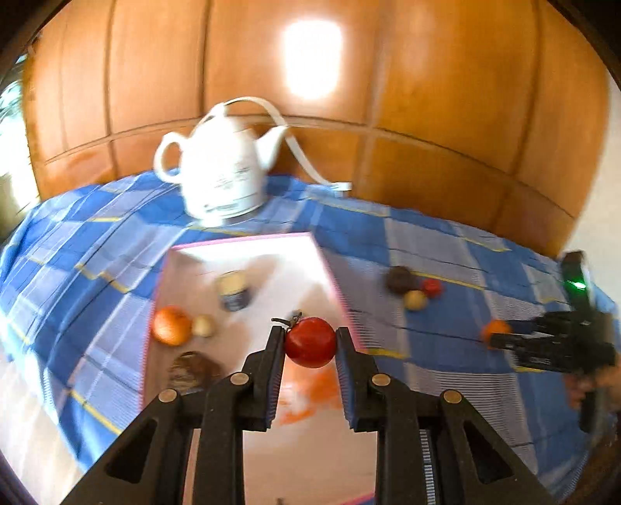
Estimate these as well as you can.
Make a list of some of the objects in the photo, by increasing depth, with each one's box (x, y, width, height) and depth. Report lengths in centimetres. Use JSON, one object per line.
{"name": "white tray", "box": [143, 233, 233, 272], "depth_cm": 14.3}
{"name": "dark brown round object", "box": [167, 351, 55, 43], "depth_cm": 16.4}
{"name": "small beige ball", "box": [192, 314, 24, 24], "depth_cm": 20.6}
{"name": "small jar", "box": [216, 270, 34, 42], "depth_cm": 23.1}
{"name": "small beige ball", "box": [404, 290, 24, 21], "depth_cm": 26.6}
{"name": "dark brown round object", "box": [385, 266, 32, 30], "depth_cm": 28.8}
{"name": "small red ball", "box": [421, 278, 22, 21], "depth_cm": 29.0}
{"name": "white electric kettle", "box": [154, 97, 197, 129], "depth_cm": 31.8}

